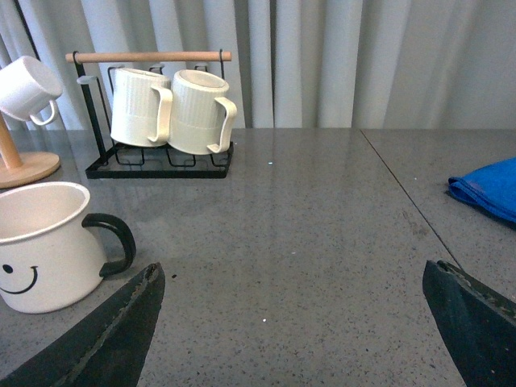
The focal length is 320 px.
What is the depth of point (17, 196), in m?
0.298
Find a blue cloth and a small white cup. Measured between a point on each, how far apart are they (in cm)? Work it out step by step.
Blue cloth: at (488, 187), depth ≈ 41.4 cm
Small white cup: at (142, 94), depth ≈ 43.5 cm
Gap in the image plane ≈ 47.4 cm
Depth gap = 43.5 − 41.4 = 2.1 cm
Total distance = √(gap in the image plane² + depth gap²) = √(47.4² + 2.1²) = 47.4 cm
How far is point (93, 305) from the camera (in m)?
0.287
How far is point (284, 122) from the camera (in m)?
0.728
